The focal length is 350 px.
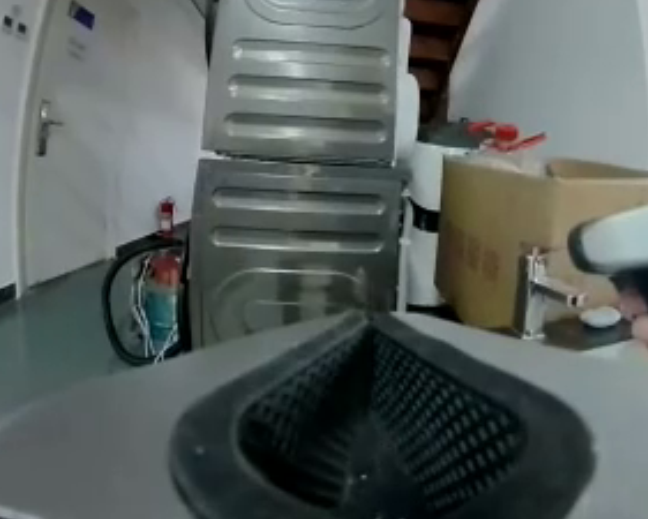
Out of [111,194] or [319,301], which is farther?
[111,194]

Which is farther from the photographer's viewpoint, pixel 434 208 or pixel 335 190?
pixel 434 208

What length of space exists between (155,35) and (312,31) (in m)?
2.889

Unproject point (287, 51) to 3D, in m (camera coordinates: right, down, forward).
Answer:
(-0.101, -0.489, 0.735)

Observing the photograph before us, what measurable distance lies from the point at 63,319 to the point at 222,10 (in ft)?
6.045

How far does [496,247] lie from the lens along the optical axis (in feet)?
2.465

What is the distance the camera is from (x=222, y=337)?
35.90 inches

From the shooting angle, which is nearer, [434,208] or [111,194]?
[434,208]

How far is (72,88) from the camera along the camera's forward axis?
1.916m

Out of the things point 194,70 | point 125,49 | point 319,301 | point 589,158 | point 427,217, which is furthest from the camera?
point 194,70

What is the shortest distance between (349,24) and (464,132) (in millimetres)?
907

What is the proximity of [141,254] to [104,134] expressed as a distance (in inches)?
56.78

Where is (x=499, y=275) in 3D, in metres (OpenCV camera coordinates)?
(0.391, 0.052, 0.747)

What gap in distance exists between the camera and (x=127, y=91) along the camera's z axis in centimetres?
252.6

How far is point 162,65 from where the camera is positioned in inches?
115.56

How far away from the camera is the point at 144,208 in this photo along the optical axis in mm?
3186

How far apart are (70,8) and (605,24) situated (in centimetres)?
293.0

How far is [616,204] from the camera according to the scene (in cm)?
56.2

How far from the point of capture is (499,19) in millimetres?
1508

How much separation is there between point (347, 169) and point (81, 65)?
2.321m

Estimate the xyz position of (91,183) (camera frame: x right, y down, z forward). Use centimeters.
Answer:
(-175.3, -46.8, 237.5)

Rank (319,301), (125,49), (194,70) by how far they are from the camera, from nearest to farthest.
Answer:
(319,301), (125,49), (194,70)

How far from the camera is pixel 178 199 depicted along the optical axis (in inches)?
152.82
